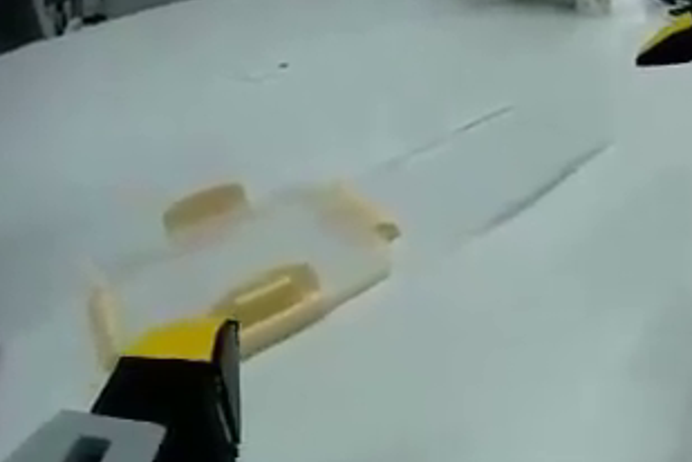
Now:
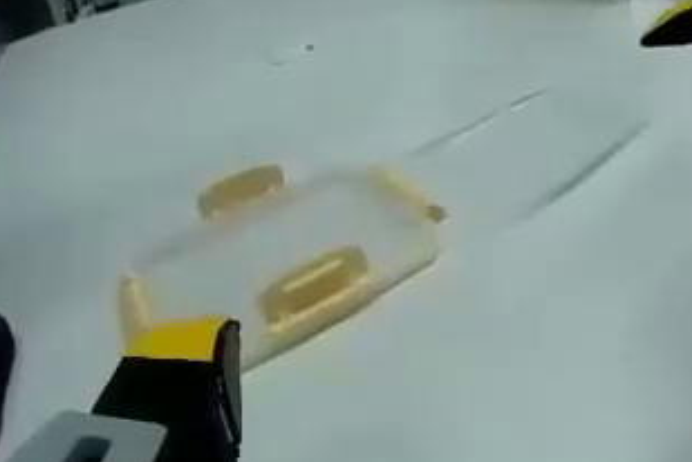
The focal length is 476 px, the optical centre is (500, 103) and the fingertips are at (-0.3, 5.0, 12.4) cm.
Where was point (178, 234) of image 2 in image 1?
[145, 248]
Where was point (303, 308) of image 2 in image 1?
[255, 321]
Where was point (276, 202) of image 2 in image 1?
[237, 219]
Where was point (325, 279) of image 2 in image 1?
[275, 295]
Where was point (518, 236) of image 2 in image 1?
[475, 253]
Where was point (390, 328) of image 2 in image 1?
[339, 341]
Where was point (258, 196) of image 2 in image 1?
[220, 212]
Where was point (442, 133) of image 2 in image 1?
[406, 151]
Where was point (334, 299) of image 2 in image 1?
[286, 313]
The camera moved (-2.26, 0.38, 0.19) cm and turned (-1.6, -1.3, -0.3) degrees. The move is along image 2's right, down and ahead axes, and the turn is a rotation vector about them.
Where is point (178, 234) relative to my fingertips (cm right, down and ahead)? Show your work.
In image 1: (145, 248)
Lens distortion: too large to triangulate
Depth ~ 24.9 cm
Right of the camera ~ -21.0 cm
Down from the camera ~ 8.5 cm
Offset = (right, down, depth) - fingertips = (-21.0, 8.5, 24.9) - (-0.3, 5.0, 12.4) = (-20.7, 3.5, 12.5) cm
Would closing now pinch that exact spot? no
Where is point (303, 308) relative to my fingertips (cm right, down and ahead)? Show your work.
In image 1: (255, 321)
Lens distortion: too large to triangulate
Depth ~ 19.7 cm
Right of the camera ~ -9.4 cm
Down from the camera ~ 9.7 cm
Offset = (right, down, depth) - fingertips = (-9.4, 9.7, 19.7) - (-0.3, 5.0, 12.4) = (-9.1, 4.7, 7.3) cm
Would closing now pinch that exact spot? no
